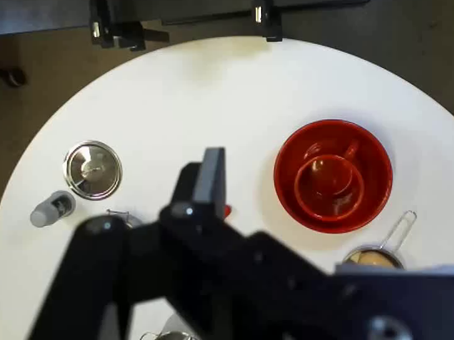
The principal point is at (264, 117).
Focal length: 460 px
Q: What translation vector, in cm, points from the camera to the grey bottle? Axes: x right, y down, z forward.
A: [-33.0, 14.4, 71.7]
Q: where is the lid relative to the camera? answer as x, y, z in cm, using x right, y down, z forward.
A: [-27.9, 8.7, 74.8]
